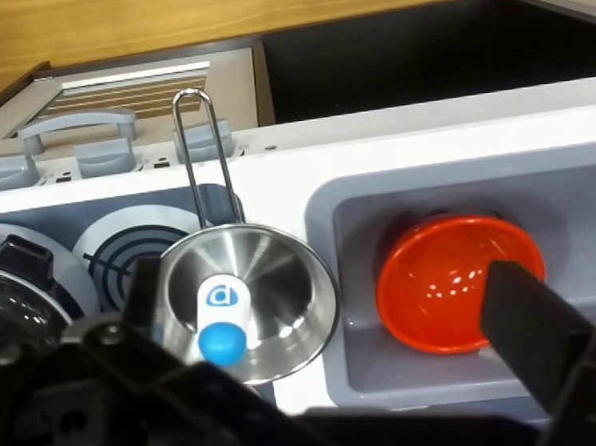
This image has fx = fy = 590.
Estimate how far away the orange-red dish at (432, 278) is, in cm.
40.6
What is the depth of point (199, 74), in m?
0.68
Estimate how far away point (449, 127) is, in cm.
33.7
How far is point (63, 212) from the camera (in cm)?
36.5
